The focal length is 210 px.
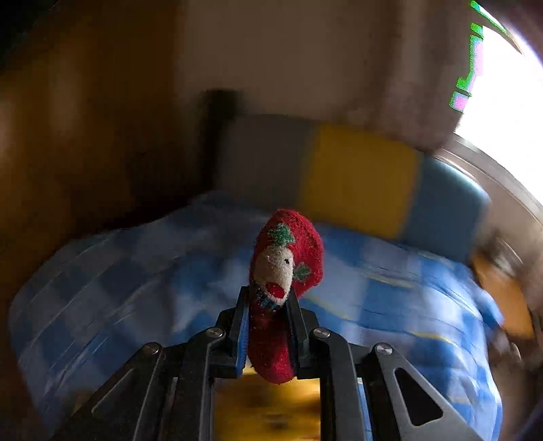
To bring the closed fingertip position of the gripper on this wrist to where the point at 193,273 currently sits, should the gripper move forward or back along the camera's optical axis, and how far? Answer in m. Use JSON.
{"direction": "forward", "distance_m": 0.386}

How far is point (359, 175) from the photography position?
640mm

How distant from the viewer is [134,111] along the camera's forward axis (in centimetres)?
75.6

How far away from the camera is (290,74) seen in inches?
27.82

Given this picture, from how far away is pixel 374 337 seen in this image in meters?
0.427

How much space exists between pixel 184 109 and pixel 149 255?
3.038 ft

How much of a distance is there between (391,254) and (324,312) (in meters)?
0.323

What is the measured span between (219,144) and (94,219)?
713 millimetres

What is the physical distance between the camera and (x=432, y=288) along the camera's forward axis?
17.87 inches

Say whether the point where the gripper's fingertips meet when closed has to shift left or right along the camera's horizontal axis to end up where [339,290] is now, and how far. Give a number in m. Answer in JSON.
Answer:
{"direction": "right", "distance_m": 0.193}

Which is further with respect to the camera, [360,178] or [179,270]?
[360,178]

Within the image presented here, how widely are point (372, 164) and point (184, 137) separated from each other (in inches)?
41.75

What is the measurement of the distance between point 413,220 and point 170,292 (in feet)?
2.607

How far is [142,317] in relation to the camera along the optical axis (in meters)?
0.412

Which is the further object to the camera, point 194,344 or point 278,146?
point 278,146

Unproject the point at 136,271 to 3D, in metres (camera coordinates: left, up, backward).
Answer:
(0.380, -0.100, -0.520)

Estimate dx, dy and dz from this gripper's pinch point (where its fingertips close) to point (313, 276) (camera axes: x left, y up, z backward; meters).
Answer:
(-0.030, 0.010, -0.006)

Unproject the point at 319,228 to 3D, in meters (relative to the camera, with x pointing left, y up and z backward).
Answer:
(-0.166, 0.027, -0.643)

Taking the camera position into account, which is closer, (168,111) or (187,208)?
(187,208)

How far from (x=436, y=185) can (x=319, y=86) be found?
2.012 ft

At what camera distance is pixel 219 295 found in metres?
0.479

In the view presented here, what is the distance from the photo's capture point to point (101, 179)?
74.1 centimetres

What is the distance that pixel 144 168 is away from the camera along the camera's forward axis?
0.978 m

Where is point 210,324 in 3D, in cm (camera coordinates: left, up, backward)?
(12.4, -19.4, -42.2)

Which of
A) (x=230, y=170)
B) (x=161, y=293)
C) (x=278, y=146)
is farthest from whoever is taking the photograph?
(x=230, y=170)

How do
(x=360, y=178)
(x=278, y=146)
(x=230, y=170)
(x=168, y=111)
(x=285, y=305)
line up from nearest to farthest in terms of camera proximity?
(x=285, y=305)
(x=360, y=178)
(x=278, y=146)
(x=230, y=170)
(x=168, y=111)

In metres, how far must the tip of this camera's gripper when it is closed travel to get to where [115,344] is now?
0.461
